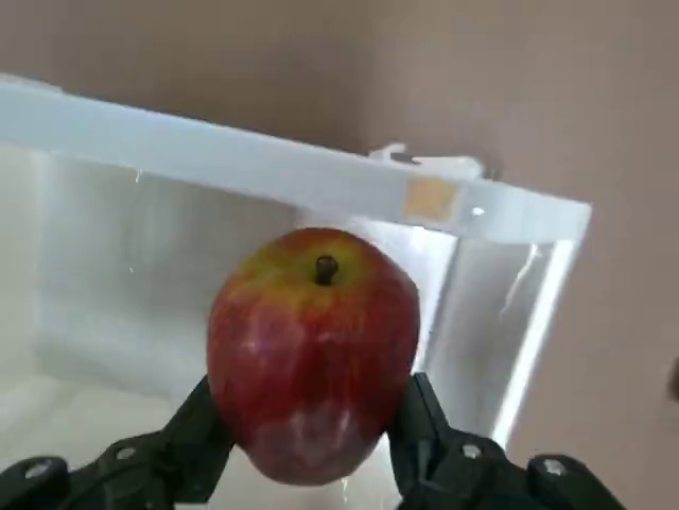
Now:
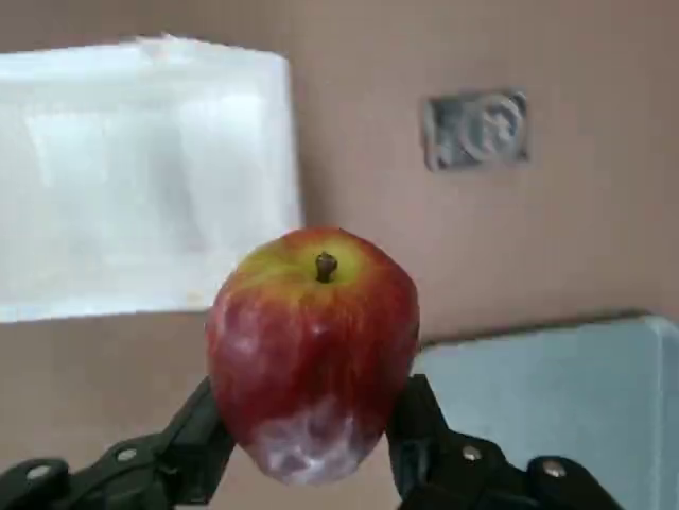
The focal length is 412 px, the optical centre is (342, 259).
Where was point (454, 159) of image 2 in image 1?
out of view
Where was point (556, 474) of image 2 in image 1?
on the gripper
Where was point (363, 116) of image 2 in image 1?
[605, 292]
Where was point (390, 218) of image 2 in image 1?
[582, 446]
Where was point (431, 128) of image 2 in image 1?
out of view
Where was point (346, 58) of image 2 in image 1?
[617, 197]
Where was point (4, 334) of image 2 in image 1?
out of view
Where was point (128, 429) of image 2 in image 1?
out of view
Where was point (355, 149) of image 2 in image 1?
[573, 337]
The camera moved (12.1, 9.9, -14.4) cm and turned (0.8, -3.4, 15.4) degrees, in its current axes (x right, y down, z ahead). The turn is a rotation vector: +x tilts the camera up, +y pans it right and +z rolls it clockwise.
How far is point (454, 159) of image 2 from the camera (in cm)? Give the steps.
In image 1: out of view, so can't triangulate
Estimated depth ≈ 31.8 cm
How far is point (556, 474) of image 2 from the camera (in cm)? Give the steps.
In image 1: it moves with the camera, so can't triangulate
Estimated depth ≈ 8.9 cm
